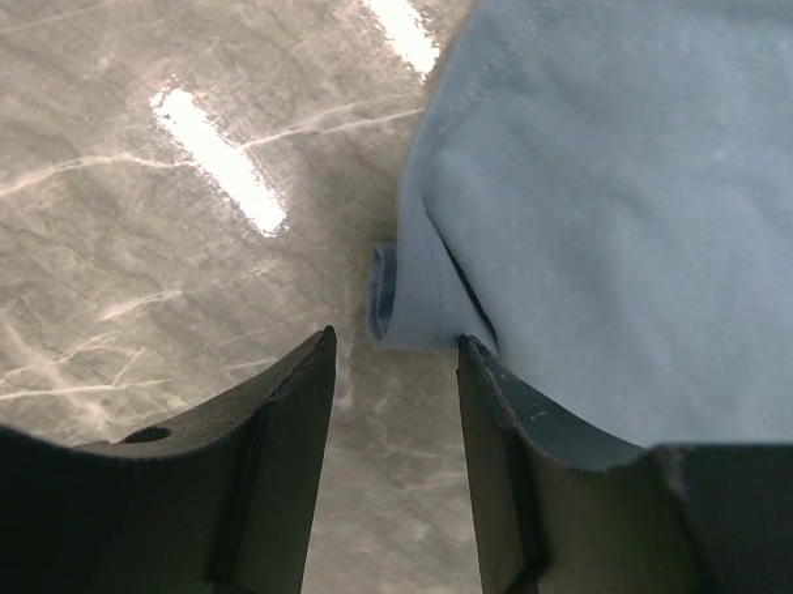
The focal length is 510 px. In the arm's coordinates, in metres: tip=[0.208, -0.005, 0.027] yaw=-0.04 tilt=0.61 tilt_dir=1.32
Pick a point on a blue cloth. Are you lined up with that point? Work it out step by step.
Blue cloth: at (617, 214)
Spot straight below the gripper: (391, 326)
Offset right in the image ≈ 0.072 m
Offset up in the image ≈ 0.035 m
Image right, in the arm's axes = (cos(yaw), sin(yaw)) = (cos(-0.04), sin(-0.04)) = (0.999, -0.040)
Image up, in the arm's axes = (-sin(yaw), cos(yaw)) = (0.040, 0.999)
Move = offset right × image right + offset up × image up = 0.072 × (0.999, -0.040) + 0.035 × (0.040, 0.999) = (0.073, 0.032) m
New position = tip + move = (0.208, -0.005) + (0.073, 0.032) = (0.281, 0.027) m
Length of the move = √(0.073² + 0.032²) = 0.080 m
Lined up (within 0.02 m)? 0.080 ≥ 0.02, so no
